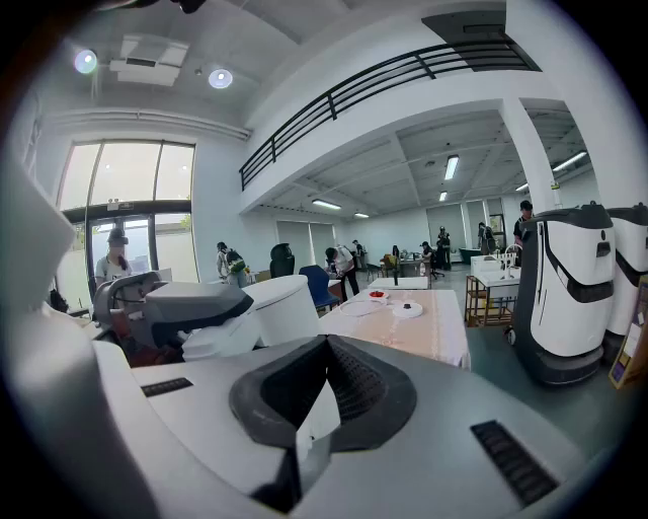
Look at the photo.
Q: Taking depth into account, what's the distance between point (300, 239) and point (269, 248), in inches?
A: approx 48.7 inches
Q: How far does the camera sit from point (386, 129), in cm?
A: I'd say 145.6 centimeters.
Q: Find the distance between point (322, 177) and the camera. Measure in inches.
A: Roughly 124.1 inches.
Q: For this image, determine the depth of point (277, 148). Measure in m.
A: Close to 2.734 meters.
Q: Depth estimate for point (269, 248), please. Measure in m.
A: Roughly 4.455 meters from the viewpoint.
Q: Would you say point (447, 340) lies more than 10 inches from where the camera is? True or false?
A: True
